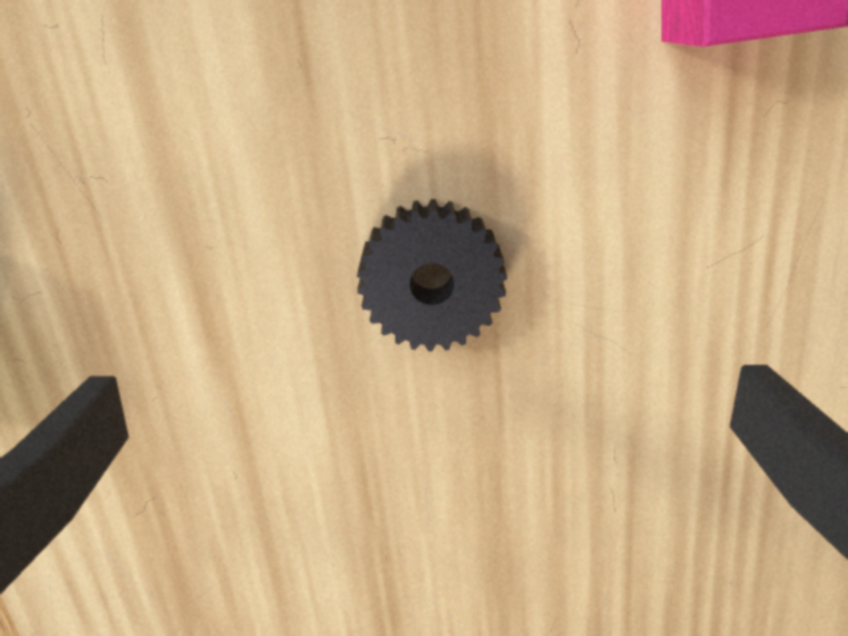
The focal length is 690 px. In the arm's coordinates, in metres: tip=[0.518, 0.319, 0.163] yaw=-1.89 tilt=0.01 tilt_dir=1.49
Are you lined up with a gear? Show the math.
Gear: pixel (440, 304)
Where the gripper would land: (427, 268)
Gap right in the picture ≈ 0.004 m
Gap up in the picture ≈ -0.005 m
Picture right, in the arm's axes = (cos(yaw), sin(yaw)) = (cos(-1.89), sin(-1.89)) = (-0.314, -0.949)
Picture up, in the arm's axes = (-sin(yaw), cos(yaw)) = (0.949, -0.314)
Move = gap right × picture right + gap up × picture up = 0.004 × (-0.314, -0.949) + (-0.005) × (0.949, -0.314) = (-0.006, -0.002) m
New position = tip + move = (0.518, 0.319) + (-0.006, -0.002) = (0.512, 0.317) m
Length of the move = √((-0.006)² + (-0.002)²) = 0.006 m
Lined up (within 0.02 m)? 0.006 < 0.02, so yes
